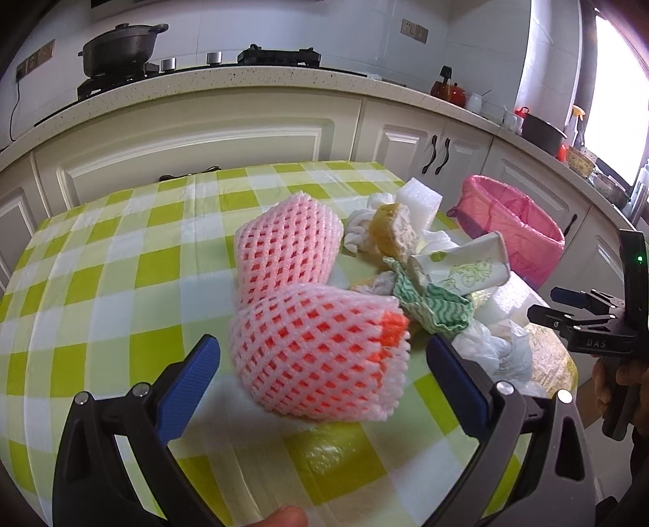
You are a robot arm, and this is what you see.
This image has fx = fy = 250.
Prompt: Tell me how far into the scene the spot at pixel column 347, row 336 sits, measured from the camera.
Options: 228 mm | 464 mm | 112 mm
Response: 112 mm

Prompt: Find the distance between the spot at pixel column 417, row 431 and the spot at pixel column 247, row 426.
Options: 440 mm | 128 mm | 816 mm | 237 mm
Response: 128 mm

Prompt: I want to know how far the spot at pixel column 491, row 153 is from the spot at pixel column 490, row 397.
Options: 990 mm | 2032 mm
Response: 990 mm

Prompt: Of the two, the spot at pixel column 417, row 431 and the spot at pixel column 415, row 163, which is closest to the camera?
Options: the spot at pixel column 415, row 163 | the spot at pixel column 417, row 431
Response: the spot at pixel column 417, row 431

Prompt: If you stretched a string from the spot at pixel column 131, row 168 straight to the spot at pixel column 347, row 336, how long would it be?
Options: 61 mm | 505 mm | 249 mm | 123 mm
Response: 505 mm

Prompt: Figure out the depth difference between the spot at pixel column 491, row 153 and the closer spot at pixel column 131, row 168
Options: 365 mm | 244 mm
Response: 365 mm

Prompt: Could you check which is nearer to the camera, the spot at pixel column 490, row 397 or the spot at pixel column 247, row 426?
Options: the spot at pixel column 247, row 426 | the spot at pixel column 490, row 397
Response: the spot at pixel column 490, row 397

